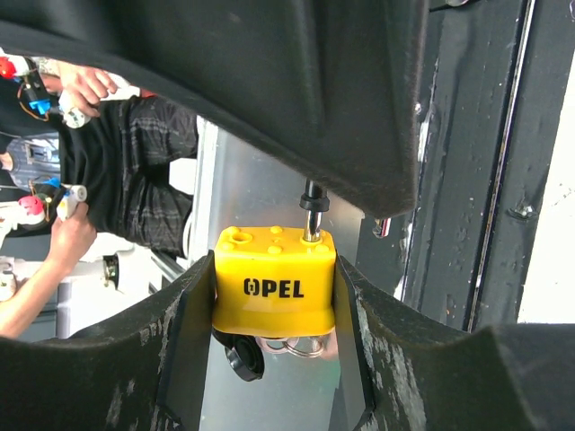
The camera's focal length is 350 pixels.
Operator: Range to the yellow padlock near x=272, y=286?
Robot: roughly 0.124m
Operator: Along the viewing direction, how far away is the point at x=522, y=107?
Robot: roughly 0.261m
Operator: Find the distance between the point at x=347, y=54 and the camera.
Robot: roughly 0.074m
